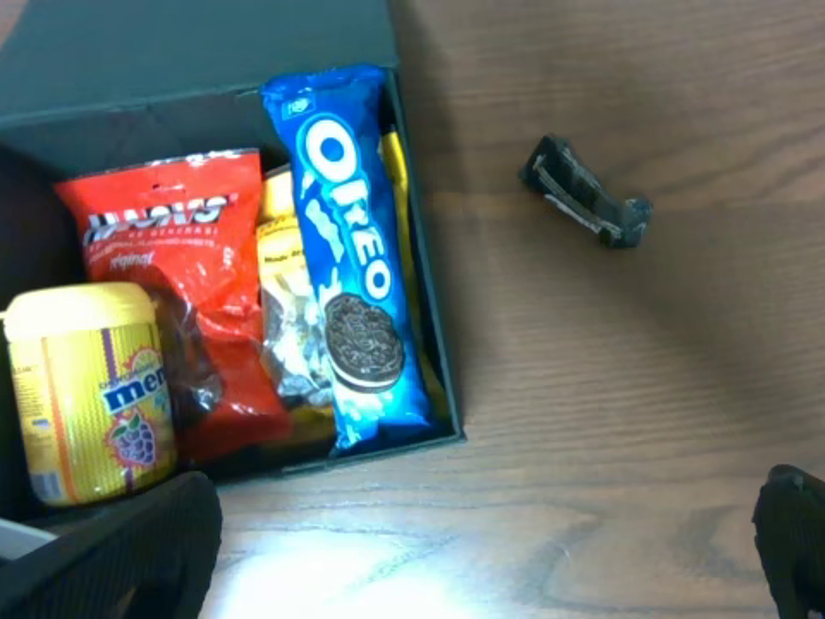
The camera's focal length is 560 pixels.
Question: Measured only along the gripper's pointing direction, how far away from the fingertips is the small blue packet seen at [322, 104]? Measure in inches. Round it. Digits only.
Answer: 8

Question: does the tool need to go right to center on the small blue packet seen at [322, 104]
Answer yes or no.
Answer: No

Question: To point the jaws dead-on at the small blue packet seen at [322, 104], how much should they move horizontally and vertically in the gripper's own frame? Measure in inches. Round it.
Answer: left 3, up 2

